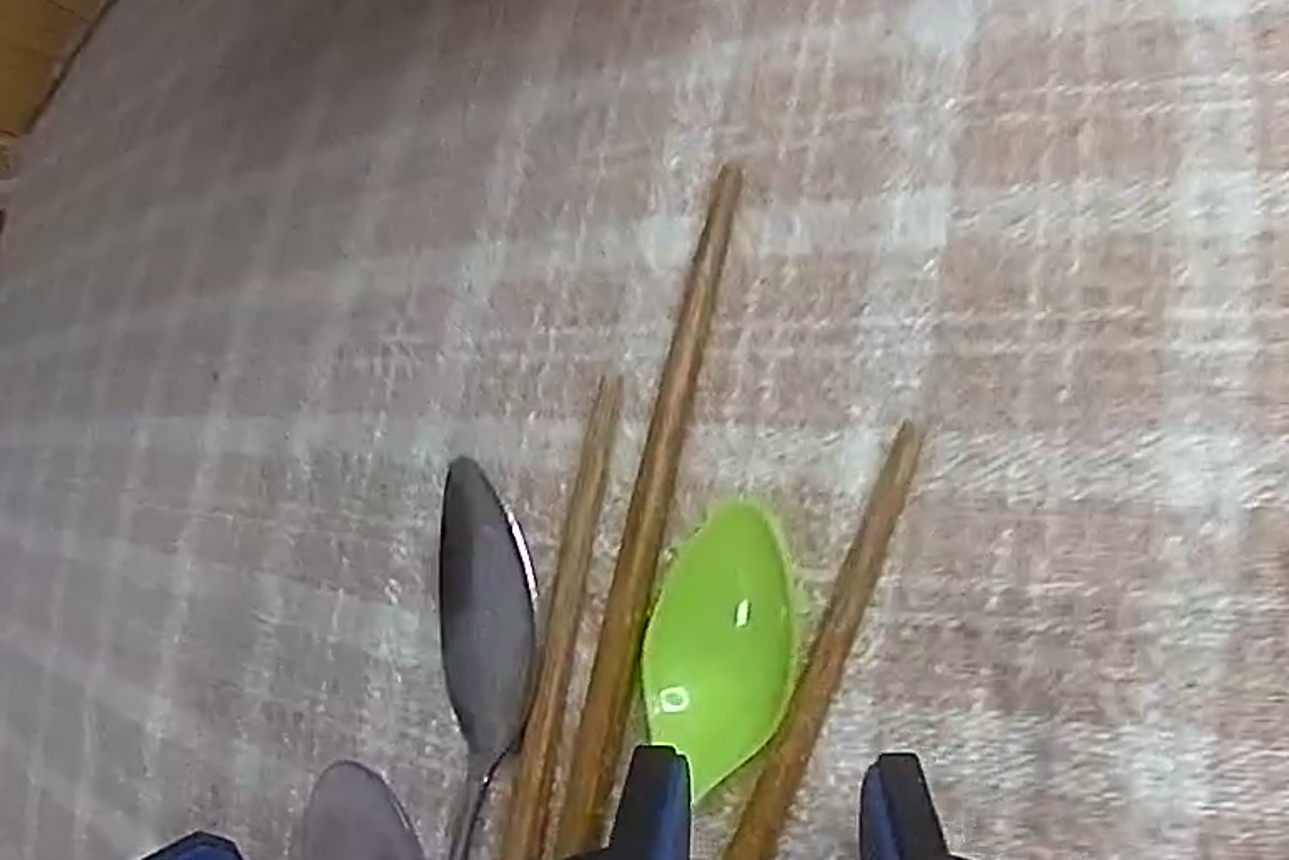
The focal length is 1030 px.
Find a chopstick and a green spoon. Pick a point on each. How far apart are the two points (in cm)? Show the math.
Chopstick: pixel (531, 804), depth ≈ 16.5 cm
Green spoon: pixel (716, 669), depth ≈ 15.0 cm
Offset across the image ≈ 4.1 cm
Depth offset = 16.5 − 15.0 = 1.5 cm
Straight-line distance = √(offset across the image² + depth offset²) = √(4.1² + 1.5²) = 4.4 cm
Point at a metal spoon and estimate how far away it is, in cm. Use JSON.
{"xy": [484, 579], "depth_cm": 17.9}
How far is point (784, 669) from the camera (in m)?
0.147
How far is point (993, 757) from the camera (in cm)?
13.3
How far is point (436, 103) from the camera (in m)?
0.234
